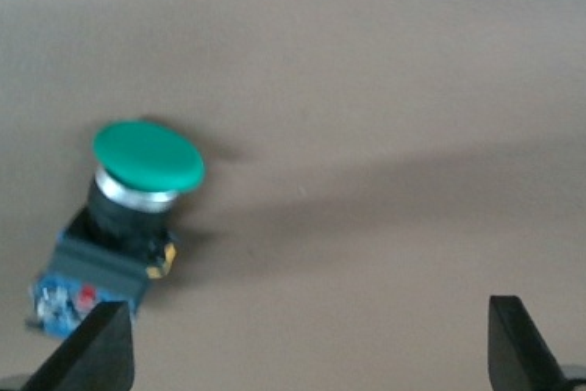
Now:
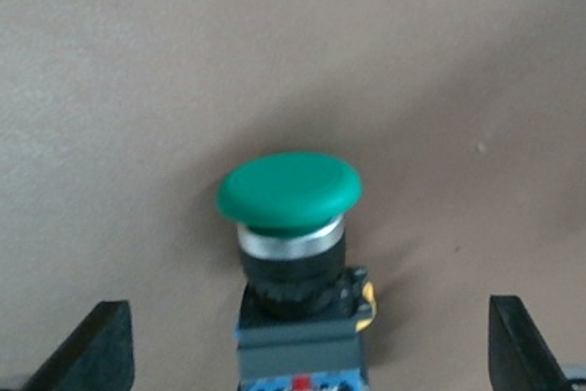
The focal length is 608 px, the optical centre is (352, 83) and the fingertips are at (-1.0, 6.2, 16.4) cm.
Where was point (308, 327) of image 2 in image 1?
[113, 256]
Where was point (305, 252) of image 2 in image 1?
[138, 207]
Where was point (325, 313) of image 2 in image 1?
[131, 253]
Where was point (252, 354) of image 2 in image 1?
[64, 257]
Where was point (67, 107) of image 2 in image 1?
[19, 13]
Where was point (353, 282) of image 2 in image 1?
[162, 241]
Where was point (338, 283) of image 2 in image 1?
[150, 237]
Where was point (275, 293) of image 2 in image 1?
[101, 222]
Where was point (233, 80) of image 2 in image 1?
[151, 58]
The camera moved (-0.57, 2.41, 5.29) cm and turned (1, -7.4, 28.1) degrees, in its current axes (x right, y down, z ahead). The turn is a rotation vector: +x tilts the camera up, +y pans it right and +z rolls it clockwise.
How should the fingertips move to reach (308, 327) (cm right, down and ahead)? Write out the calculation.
In image 1: (113, 256)
Lens distortion: small
With the camera's turn undone = (113, 256) rotated by (-1, 7.4, -28.1) degrees = (303, 333)
Shift in y = 333 − 327 = 6 px, too small to triangulate
Depth ≈ 16.4 cm
Right of the camera = (x − centre x) × depth ÷ focal length = (308 − 352) × 16.4 ÷ 608 = -1.2 cm
Down from the camera = (y − centre y) × depth ÷ focal length = (327 − 83) × 16.4 ÷ 608 = 6.6 cm
From the fingertips = (right, down, depth) − fingertips = (-1.2, 6.6, 16.4) − (-1.0, 6.2, 16.4) = (-0.2, 0.4, 0.0) cm
Is that point where the fingertips would close? yes
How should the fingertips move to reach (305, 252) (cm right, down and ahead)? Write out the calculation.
In image 1: (138, 207)
Lens distortion: small
With the camera's turn undone = (138, 207) rotated by (-1, 7.4, -28.1) degrees = (302, 280)
Shift in y = 280 − 252 = 28 px
Pixels from centre = 280 − 83 = 197 px
Depth = (focal length × move down − pixels from centre × move ahead) ÷ shift = (608 × 2.41 − 197 × 5.29) ÷ 28 = (1465.28 − 1042.13) ÷ 28 = 423.15 ÷ 28 = 15.1 cm
Right of the camera = (x − centre x) × depth ÷ focal length = (305 − 352) × 15.1 ÷ 608 = -1.2 cm
Down from the camera = (y − centre y) × depth ÷ focal length = (252 − 83) × 15.1 ÷ 608 = 4.2 cm
From the fingertips = (right, down, depth) − fingertips = (-1.2, 4.2, 15.1) − (-1.0, 6.2, 16.4) = (-0.2, -2.0, -1.3) cm
Is that point where the fingertips would close? no
